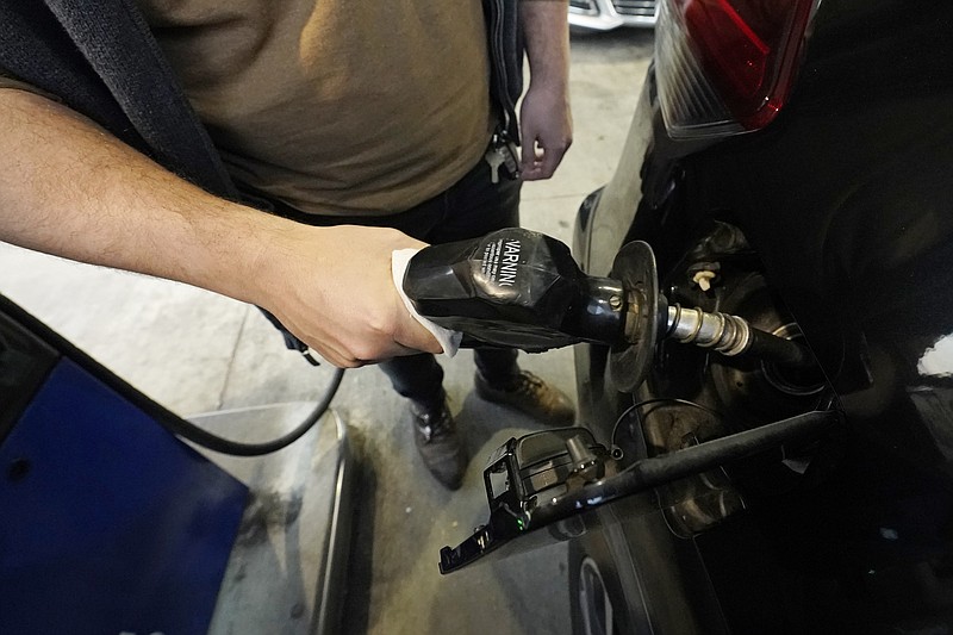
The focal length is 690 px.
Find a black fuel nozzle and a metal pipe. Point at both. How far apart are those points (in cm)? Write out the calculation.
Black fuel nozzle: at (572, 303), depth ≈ 54.1 cm
Metal pipe: at (734, 336), depth ≈ 55.8 cm
Difference in the image plane ≈ 13.7 cm
Depth difference = 55.8 − 54.1 = 1.7 cm
Straight-line distance = √(difference in the image plane² + depth difference²) = √(13.7² + 1.7²) = 13.8 cm
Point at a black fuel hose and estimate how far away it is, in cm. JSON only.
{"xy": [256, 447], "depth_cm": 117.5}
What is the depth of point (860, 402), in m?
0.514
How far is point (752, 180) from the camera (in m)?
0.592
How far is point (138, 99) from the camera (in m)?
0.646
